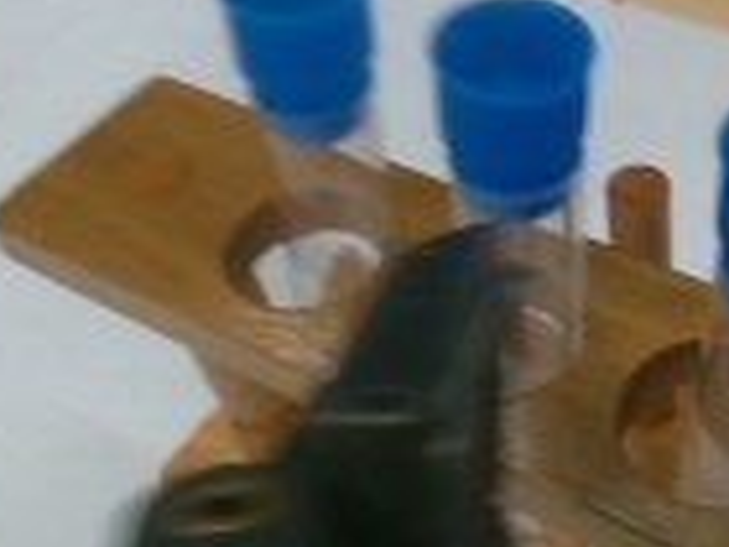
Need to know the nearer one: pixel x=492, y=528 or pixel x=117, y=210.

pixel x=492, y=528

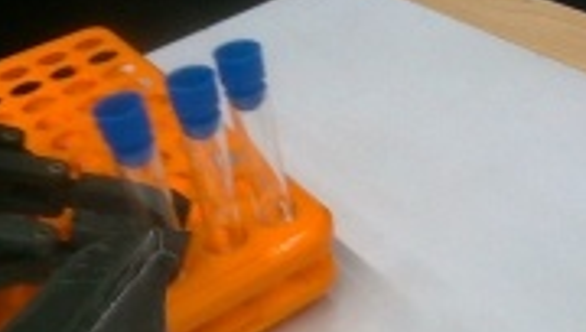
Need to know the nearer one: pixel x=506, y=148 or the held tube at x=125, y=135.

the held tube at x=125, y=135

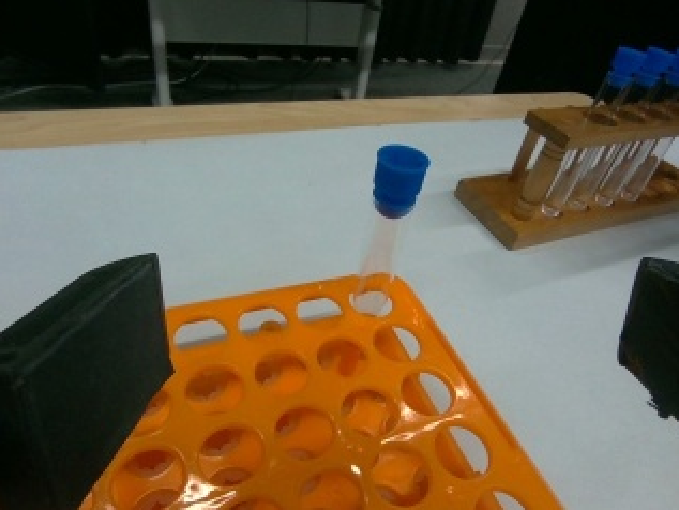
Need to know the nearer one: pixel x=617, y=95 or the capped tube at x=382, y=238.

the capped tube at x=382, y=238

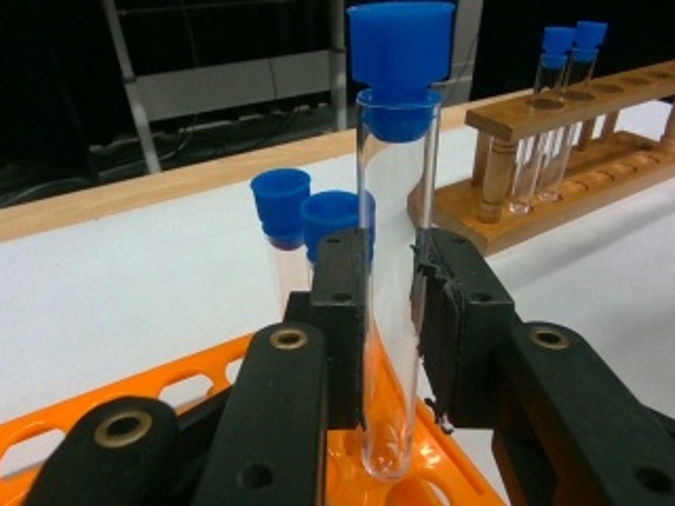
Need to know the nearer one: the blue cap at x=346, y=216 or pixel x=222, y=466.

pixel x=222, y=466

